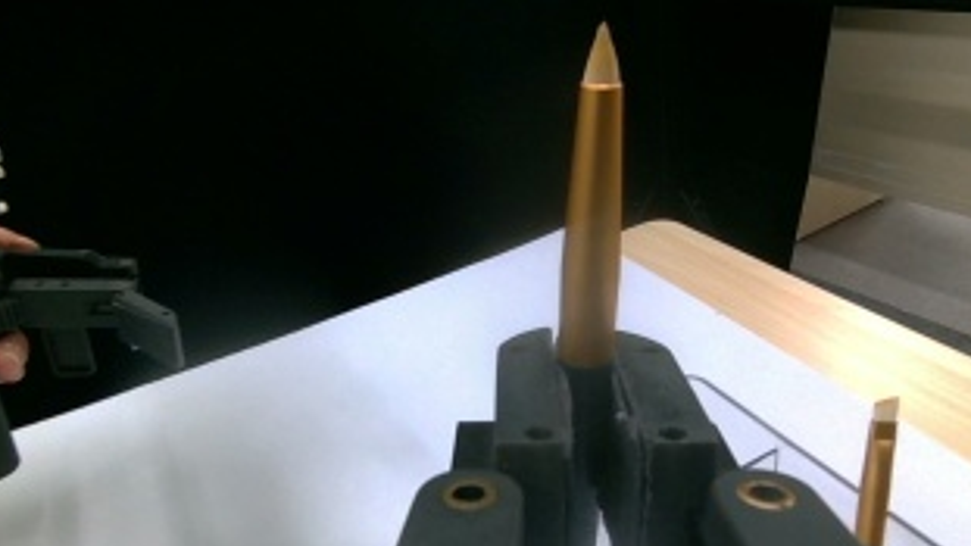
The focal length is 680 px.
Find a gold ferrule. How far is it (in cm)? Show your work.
Pixel: (591, 244)
Edge pixels: (584, 367), (603, 90)
Size in pixels = sqrt((603 - 584)^2 + (367 - 90)^2) = 278 px
Physical size ≈ 3.7 cm
Distance from the camera = focal length * physical size / size in pixels = 680 * 3.7 / 278 = 9.1 cm
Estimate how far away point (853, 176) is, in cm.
152.1
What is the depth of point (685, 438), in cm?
7.6
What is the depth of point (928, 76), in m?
1.291
